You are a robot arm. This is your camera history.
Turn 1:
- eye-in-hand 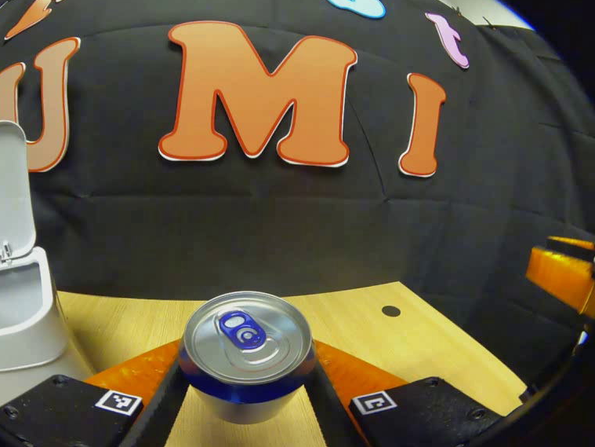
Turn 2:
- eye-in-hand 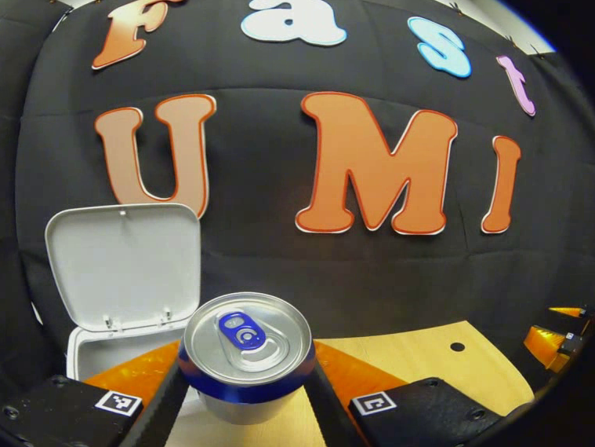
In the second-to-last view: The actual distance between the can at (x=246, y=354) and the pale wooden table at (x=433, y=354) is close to 58.7 cm.
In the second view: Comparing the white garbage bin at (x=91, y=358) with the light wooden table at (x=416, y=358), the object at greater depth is the light wooden table.
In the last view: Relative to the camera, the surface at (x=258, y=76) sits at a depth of 45.4 cm.
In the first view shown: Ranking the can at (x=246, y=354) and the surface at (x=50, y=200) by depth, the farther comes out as the surface at (x=50, y=200).
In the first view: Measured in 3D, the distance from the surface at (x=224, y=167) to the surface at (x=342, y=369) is 43.0 cm.
